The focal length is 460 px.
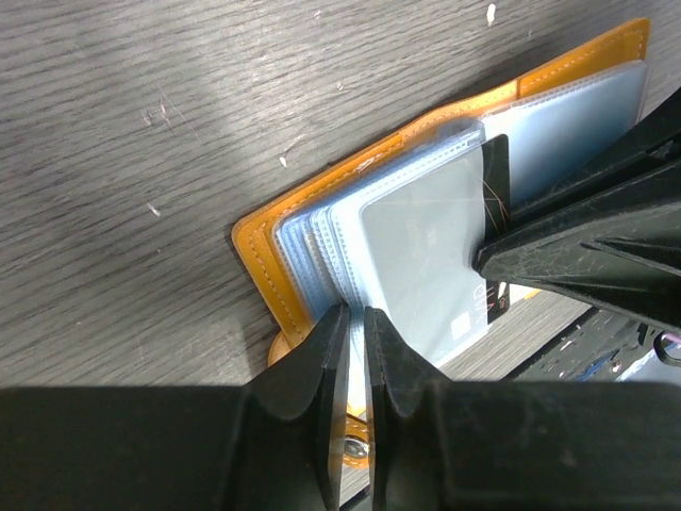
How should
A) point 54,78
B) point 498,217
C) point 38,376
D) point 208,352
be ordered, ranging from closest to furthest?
point 54,78, point 38,376, point 208,352, point 498,217

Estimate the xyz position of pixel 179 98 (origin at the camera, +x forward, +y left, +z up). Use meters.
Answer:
(0.104, 0.036, 0.035)

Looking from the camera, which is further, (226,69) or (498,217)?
(498,217)

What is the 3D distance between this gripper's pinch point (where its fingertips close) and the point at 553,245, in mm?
71

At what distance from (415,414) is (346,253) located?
0.308 feet

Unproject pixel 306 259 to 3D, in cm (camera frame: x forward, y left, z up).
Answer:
(13.4, 1.0, -0.1)

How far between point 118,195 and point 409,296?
91mm

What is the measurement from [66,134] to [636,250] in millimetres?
164

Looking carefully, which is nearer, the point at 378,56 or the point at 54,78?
the point at 54,78

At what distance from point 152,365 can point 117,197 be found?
50mm

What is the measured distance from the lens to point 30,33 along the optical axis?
0.086m

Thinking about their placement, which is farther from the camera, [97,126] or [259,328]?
[259,328]

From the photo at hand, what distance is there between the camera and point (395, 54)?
0.128 metres

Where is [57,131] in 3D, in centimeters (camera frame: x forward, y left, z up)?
(9.4, 5.7, 2.5)

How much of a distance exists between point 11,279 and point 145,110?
46 mm

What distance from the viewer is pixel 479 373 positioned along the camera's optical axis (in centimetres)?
23.7

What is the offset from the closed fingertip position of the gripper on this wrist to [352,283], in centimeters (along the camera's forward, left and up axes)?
(-0.8, 0.0, 1.0)

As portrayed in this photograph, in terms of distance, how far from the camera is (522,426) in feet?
0.104

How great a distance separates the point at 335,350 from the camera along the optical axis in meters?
0.107

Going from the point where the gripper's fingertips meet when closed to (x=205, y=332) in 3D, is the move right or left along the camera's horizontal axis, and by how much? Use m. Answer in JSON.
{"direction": "left", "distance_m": 0.042}

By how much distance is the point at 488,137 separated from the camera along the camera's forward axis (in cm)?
14.0

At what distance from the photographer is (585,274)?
6.27 inches

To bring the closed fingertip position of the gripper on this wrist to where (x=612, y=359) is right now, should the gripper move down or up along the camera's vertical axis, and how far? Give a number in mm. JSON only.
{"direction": "down", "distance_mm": 59}

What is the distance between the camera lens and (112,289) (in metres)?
0.114

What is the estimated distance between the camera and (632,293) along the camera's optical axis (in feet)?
0.530

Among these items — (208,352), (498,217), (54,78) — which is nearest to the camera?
(54,78)

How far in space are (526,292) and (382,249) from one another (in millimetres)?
87
